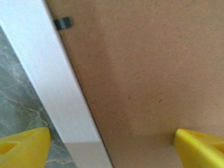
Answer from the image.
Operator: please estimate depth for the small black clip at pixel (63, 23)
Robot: Approx. 7.1 cm.
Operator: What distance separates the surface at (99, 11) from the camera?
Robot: Approx. 7.0 cm.
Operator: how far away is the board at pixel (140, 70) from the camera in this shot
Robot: Approx. 8.0 cm.
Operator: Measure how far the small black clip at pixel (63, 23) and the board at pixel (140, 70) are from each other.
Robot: Approx. 4.9 cm.
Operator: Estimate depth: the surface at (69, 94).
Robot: Approx. 8.2 cm.
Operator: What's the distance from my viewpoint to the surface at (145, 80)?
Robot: Approx. 8.2 cm.
